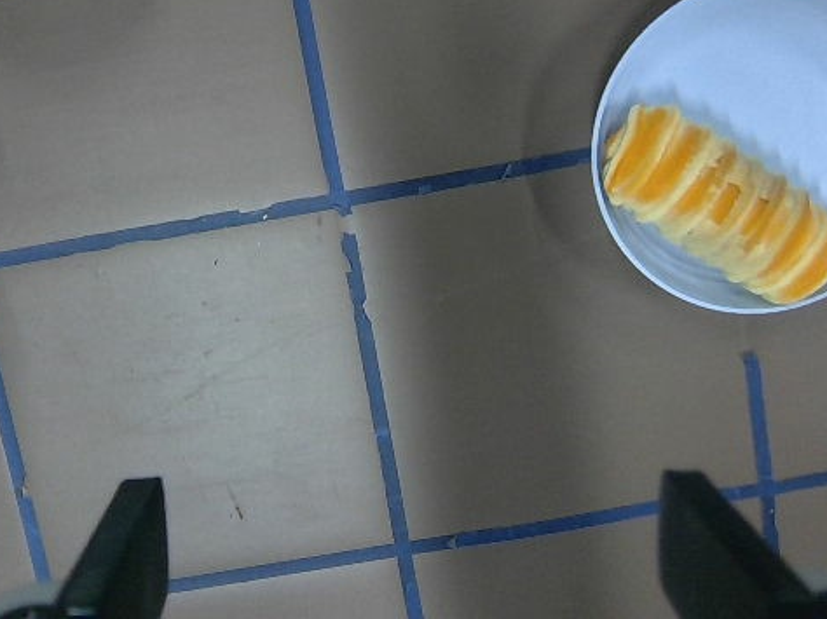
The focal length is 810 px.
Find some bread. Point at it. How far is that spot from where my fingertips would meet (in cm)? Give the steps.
Where the fingertips would meet: pixel (406, 493), depth ≈ 16.0 cm
Bread: pixel (674, 173), depth ≈ 45.3 cm
Ahead = object depth − fingertip depth = 45.3 − 16.0 = 29.3 cm
Right of the fingertips ≈ 17.3 cm
Down from the fingertips ≈ -7.4 cm
Total distance = √(ahead² + right² + down²) = √(29.3² + 17.3² + (-7.4)²) = 34.8 cm
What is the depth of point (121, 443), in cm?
53.0
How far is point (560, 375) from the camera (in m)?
0.520
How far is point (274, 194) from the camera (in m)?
0.504
